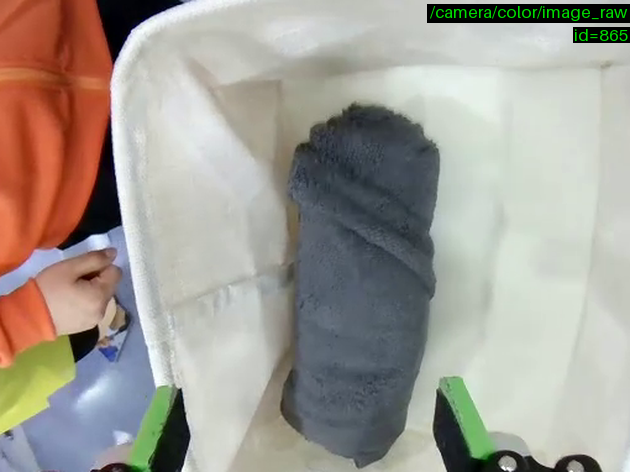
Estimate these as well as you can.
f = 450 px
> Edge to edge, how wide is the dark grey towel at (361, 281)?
roughly 73 millimetres
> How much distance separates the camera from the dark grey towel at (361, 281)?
roughly 211 millimetres
